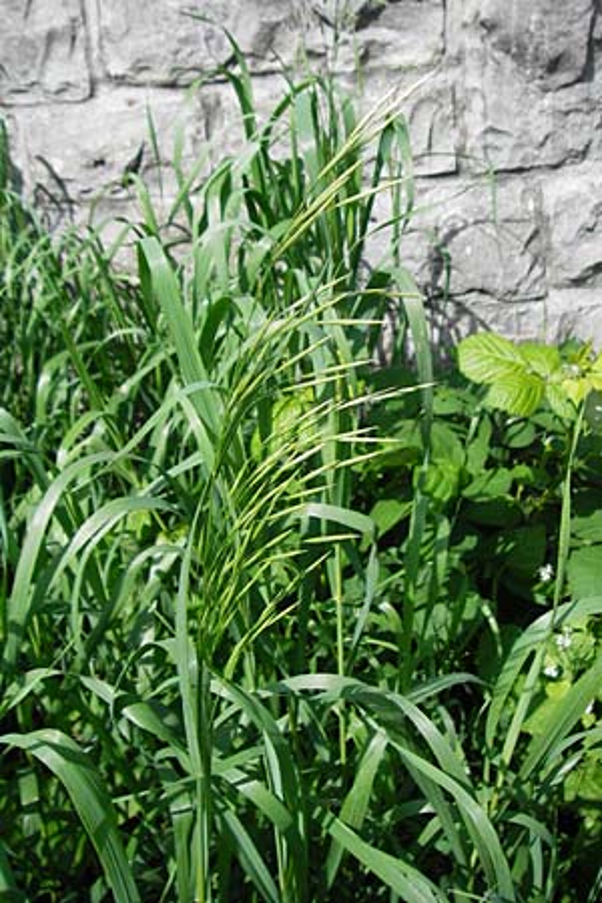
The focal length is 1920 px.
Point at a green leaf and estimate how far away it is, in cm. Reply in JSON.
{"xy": [488, 358], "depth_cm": 258.0}
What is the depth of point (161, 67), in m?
3.022
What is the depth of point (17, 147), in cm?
312.6
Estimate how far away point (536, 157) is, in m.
2.921
